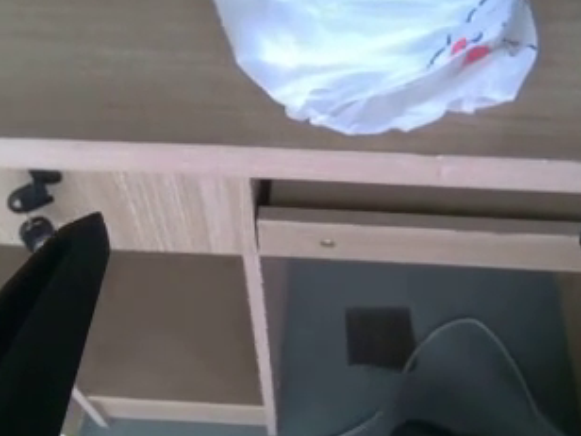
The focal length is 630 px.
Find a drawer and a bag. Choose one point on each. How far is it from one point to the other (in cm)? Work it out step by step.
Drawer: at (174, 214), depth ≈ 47.4 cm
Bag: at (380, 53), depth ≈ 34.8 cm
Offset in the image plane ≈ 15.9 cm
Depth offset = 47.4 − 34.8 = 12.6 cm
Distance = √(offset in the image plane² + depth offset²) = √(15.9² + 12.6²) = 20.3 cm
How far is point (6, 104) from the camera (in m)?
0.406
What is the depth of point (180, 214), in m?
0.473
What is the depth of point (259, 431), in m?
0.990
